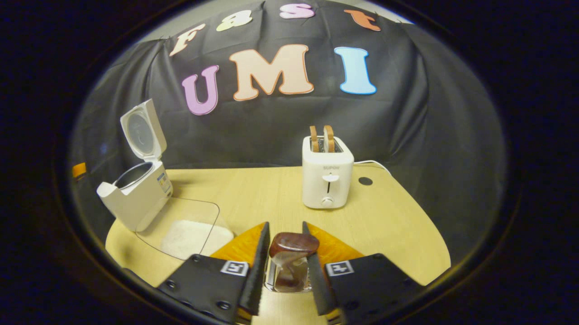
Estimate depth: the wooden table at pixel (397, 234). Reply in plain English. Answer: It's roughly 24.1 cm from the lens.
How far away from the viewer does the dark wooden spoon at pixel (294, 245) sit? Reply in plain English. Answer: Its depth is about 9.2 cm.
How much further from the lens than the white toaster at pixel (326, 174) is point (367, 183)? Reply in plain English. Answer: 14.5 cm.
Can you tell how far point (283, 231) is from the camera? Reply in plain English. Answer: That's 31.4 cm.
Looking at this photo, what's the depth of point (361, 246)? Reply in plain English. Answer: 24.1 cm or so.
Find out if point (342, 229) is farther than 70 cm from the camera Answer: No
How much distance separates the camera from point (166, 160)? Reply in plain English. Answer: The depth is 66.1 cm.
